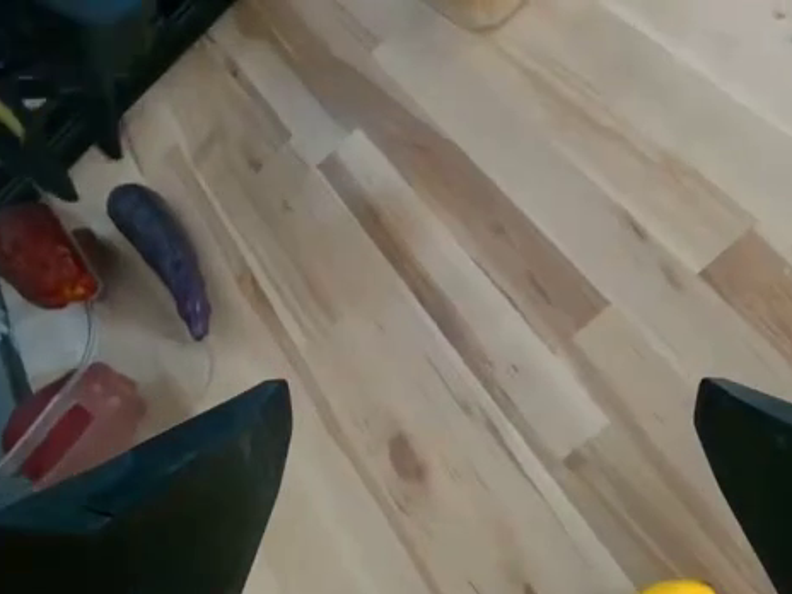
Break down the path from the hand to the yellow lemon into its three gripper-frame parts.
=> Right 9.3 cm; down 14.7 cm; forward 8.8 cm
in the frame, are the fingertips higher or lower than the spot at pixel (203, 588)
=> Higher
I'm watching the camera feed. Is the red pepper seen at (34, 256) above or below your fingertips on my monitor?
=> Above
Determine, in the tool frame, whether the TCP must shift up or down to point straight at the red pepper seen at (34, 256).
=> Down
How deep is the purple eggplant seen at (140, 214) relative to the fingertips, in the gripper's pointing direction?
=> Approximately 33.6 cm
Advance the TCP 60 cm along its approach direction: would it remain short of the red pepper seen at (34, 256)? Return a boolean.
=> False
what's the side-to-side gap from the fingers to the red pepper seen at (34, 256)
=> Left 32.5 cm
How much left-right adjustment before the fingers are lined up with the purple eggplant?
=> Left 25.8 cm
